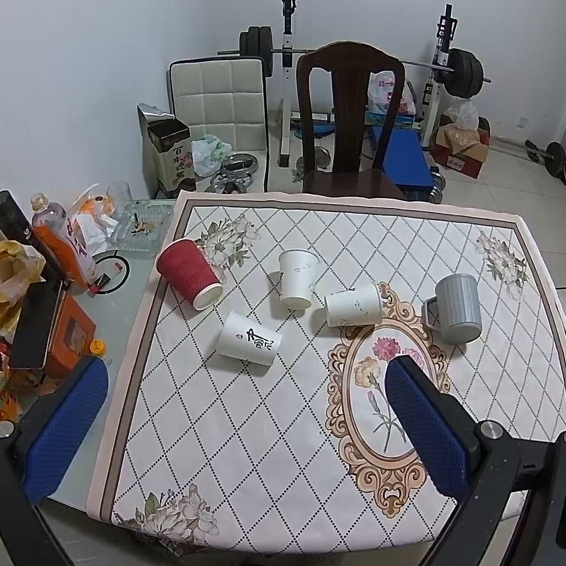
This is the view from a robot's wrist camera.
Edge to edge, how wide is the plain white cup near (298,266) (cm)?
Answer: 5.8
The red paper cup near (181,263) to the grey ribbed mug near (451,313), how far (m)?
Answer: 0.465
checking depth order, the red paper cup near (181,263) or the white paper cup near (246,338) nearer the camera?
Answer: white paper cup
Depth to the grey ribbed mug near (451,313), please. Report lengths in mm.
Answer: 479
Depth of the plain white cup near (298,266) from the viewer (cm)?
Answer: 56.8
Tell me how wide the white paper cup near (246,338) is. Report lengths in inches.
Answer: 3.4
